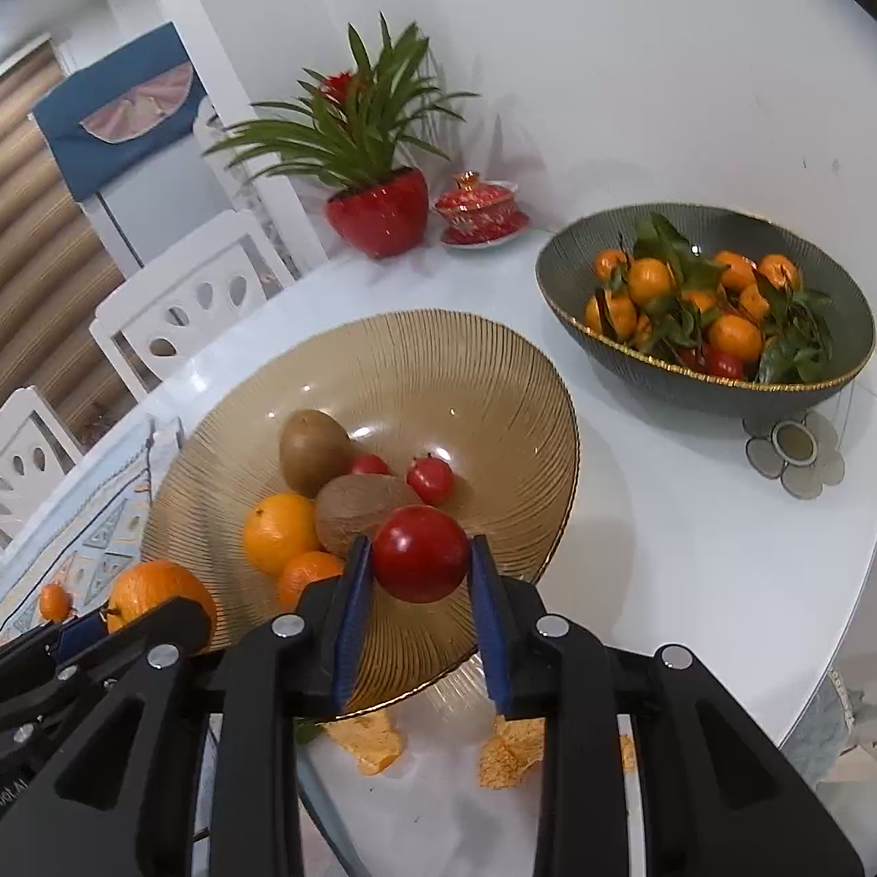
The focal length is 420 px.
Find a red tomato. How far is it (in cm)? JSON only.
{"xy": [418, 549], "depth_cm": 11.1}
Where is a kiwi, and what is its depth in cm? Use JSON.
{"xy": [355, 504], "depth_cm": 22.8}
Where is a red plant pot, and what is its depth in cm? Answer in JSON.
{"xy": [381, 220], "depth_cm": 51.8}
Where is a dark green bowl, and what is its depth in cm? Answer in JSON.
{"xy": [564, 275], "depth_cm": 30.1}
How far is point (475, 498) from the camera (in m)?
0.252
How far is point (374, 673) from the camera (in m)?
0.189
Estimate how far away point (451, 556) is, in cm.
11.2
